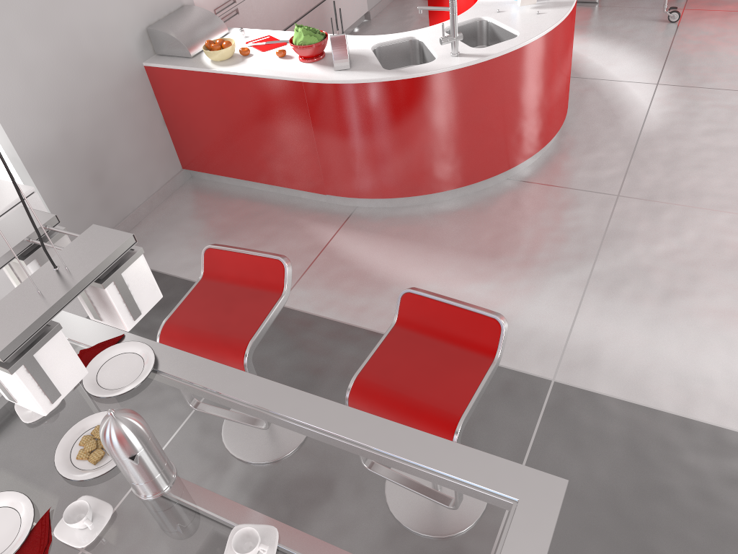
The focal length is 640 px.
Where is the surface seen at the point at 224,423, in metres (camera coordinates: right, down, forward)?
(-0.39, 0.39, 1.71)

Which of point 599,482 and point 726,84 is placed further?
point 726,84

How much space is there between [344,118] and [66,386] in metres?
2.83

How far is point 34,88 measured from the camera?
3.45 m

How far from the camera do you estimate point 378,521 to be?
1.45m

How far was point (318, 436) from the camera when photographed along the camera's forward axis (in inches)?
64.4

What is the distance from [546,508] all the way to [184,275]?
2.87 meters

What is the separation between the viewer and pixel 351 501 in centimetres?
149

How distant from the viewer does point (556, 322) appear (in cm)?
315

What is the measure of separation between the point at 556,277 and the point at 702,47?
3044mm

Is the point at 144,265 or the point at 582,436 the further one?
the point at 582,436

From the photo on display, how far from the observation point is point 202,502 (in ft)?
5.05

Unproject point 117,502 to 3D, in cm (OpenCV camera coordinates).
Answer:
(-62, 55, 157)

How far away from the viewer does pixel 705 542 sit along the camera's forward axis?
229 centimetres

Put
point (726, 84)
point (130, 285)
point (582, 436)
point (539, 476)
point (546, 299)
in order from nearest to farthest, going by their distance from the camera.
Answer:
point (130, 285) < point (539, 476) < point (582, 436) < point (546, 299) < point (726, 84)

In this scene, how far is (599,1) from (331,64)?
12.2 ft

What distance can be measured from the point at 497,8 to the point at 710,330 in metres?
2.30

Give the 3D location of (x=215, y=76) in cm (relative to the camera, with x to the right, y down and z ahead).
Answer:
(-92, -121, 386)

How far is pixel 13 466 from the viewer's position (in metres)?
1.69

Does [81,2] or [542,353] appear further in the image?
[81,2]

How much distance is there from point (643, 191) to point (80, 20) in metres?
3.42

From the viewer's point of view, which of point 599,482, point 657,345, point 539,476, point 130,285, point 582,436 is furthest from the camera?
point 657,345

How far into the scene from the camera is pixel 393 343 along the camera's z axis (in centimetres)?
219
